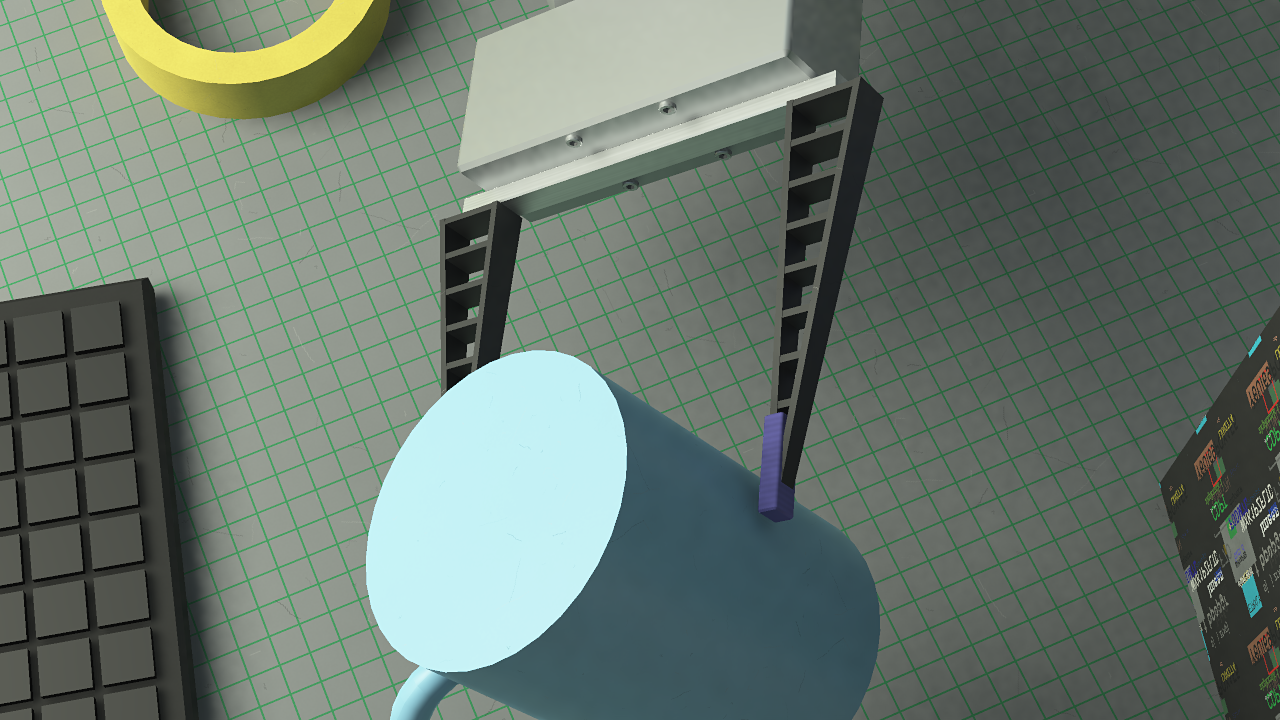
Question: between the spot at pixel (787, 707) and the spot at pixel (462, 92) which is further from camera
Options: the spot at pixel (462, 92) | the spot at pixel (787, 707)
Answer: the spot at pixel (462, 92)

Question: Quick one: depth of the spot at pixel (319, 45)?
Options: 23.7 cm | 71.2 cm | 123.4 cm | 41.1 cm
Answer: 71.2 cm

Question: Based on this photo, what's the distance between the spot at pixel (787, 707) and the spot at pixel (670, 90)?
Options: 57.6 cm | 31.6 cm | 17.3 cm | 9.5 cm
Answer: 17.3 cm

